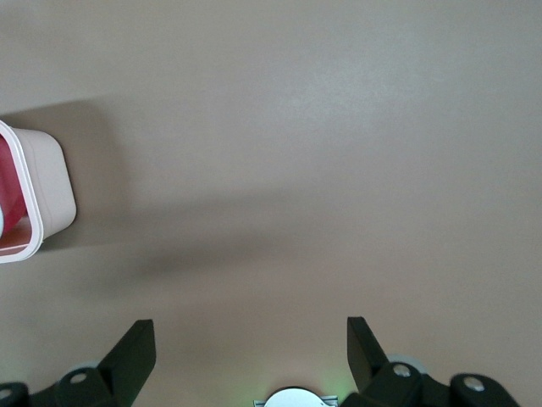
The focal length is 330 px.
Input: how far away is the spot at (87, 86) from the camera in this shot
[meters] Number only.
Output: 0.613
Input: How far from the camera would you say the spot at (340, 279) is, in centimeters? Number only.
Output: 66.0
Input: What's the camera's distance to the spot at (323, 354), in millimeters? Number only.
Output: 698
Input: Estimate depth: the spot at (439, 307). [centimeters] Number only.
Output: 65.9
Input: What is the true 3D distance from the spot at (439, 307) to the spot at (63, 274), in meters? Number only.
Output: 0.791
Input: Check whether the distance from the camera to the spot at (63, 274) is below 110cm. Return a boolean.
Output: true
